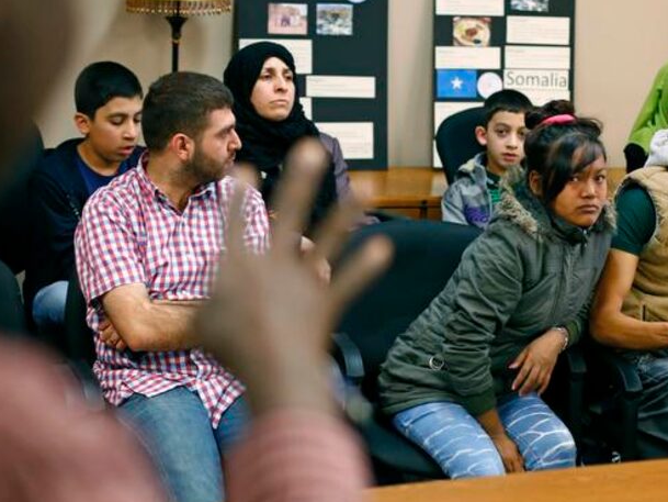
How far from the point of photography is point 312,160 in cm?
76

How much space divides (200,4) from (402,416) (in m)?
2.54

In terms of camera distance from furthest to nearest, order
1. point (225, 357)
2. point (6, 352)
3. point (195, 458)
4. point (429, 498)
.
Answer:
point (195, 458) → point (429, 498) → point (225, 357) → point (6, 352)

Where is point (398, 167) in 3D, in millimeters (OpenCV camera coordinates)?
(298, -384, 5562)

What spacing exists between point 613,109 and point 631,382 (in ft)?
9.78

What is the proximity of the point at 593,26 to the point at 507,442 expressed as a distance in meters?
3.20

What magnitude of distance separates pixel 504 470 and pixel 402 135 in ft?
9.34

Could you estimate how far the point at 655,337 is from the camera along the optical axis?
3234 millimetres

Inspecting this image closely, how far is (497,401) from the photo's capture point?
3.18m

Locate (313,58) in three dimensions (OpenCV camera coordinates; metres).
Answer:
(-0.09, -0.85, 5.33)

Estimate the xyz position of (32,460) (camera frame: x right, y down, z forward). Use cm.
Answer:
(-11, 8, 46)

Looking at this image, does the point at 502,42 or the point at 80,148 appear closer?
the point at 80,148

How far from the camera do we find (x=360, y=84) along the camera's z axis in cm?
541

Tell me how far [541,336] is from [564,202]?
14.0 inches

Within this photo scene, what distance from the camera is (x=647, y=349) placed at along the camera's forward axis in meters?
3.27

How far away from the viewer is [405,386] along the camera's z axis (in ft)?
10.1

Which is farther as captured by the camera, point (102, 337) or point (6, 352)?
point (102, 337)

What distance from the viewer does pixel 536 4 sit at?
5.56 meters

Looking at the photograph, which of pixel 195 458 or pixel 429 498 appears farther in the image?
pixel 195 458

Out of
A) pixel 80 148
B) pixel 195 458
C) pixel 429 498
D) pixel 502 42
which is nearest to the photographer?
pixel 429 498

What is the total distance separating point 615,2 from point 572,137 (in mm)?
2829

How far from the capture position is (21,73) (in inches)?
19.3

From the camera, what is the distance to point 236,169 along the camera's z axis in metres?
0.83
